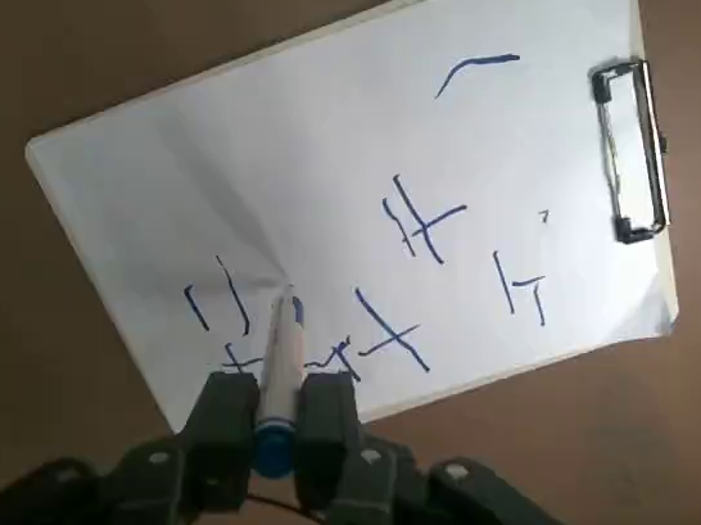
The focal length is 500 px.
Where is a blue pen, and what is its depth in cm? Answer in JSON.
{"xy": [280, 362], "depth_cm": 15.9}
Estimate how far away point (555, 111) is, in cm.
25.0
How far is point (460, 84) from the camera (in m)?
0.24
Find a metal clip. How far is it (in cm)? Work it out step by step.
Location: (633, 150)
Edges: (618, 60), (647, 239)
Size in pixels = √((647 − 618)² + (239 − 60)²) = 181 px
Actual size ≈ 9.7 cm
Distance from the camera = focal length × actual size ÷ size in pixels = 500 × 9.7 ÷ 181 = 26.8 cm
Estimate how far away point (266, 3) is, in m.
0.23
